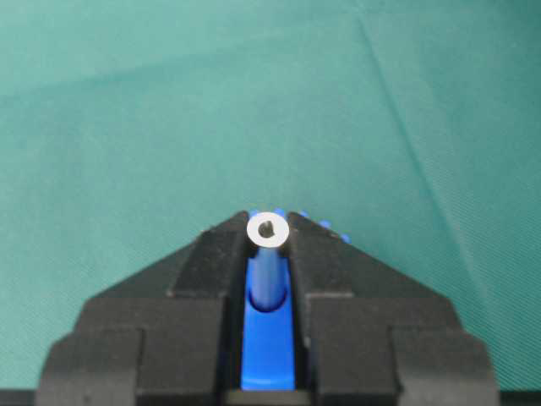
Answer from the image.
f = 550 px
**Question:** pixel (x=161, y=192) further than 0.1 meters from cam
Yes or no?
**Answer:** yes

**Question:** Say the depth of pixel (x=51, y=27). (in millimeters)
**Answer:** 320 millimeters

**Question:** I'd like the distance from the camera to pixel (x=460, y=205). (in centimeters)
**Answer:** 24.4 centimeters

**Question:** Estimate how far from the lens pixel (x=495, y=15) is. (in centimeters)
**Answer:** 29.2 centimeters

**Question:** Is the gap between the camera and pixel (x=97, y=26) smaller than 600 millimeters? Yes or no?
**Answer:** yes

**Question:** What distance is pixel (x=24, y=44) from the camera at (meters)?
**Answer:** 0.316 meters

